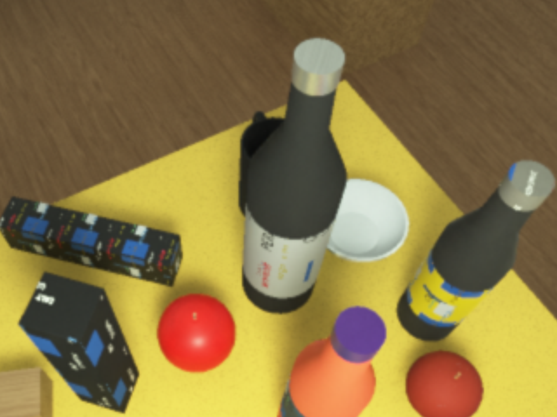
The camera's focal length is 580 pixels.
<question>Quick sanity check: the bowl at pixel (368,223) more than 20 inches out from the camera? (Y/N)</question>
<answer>Y</answer>
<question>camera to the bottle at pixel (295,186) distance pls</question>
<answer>16.6 inches</answer>
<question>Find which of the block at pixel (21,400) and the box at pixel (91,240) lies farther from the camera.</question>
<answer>the box</answer>
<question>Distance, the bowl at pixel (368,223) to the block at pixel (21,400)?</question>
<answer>15.6 inches</answer>
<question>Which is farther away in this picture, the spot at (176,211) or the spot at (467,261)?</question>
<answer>the spot at (176,211)</answer>
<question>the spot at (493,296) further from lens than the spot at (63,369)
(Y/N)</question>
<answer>Y</answer>
